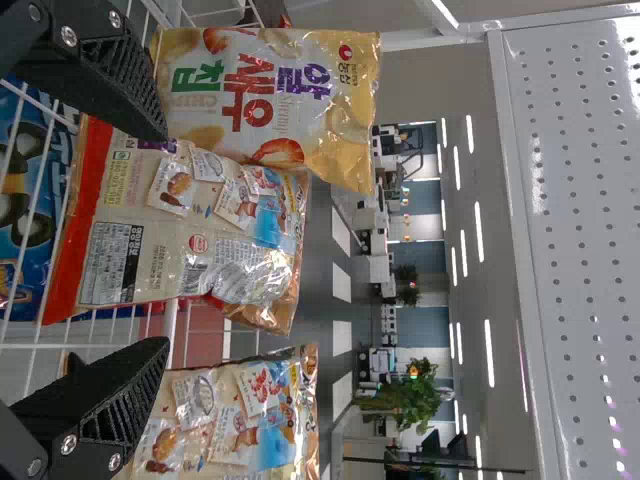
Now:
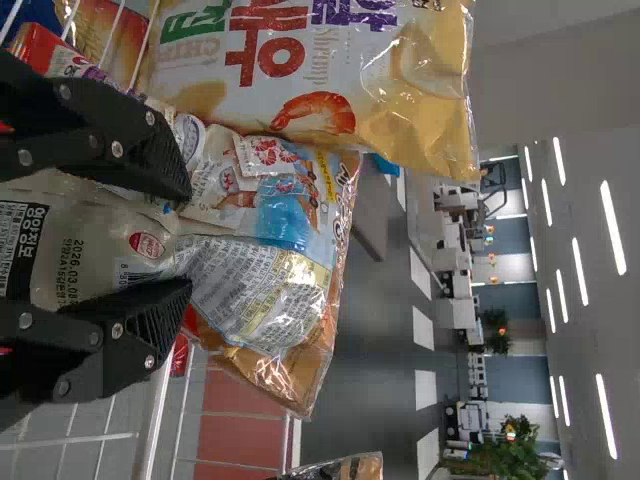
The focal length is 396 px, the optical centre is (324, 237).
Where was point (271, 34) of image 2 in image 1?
[251, 96]
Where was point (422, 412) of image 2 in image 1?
[338, 358]
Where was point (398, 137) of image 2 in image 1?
[329, 167]
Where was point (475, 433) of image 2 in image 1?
[384, 374]
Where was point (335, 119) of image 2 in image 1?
[292, 155]
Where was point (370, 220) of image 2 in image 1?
hidden
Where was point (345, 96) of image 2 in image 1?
[298, 142]
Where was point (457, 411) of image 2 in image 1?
[369, 356]
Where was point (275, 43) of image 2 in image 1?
[254, 103]
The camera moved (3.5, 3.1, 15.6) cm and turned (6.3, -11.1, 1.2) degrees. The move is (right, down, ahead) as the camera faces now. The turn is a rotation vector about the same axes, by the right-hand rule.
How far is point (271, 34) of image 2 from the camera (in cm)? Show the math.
Same point in image 1: (251, 96)
Lens distortion: small
With the camera's turn undone = (251, 96) rotated by (-6.3, 11.1, -1.2) degrees = (327, 146)
Parallax in y = 146 - 34 = 112 px
Pixels from centre = 146 - 237 = -91 px
Depth = (focal length * move down - pixels from centre * move ahead) / parallax = (396 * 3.1 - (-91) * 15.6) / 112 = (1227.6 - (-1419.6)) / 112 = 2647.2 / 112 = 23.6 cm
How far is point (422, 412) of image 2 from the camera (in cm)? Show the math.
Same point in image 1: (338, 358)
Lens distortion: small
With the camera's turn undone = (338, 358) rotated by (-6.3, 11.1, -1.2) degrees = (422, 411)
Parallax in y = 411 - 412 = -1 px, too small to triangulate
Estimated depth ~ 535.7 cm
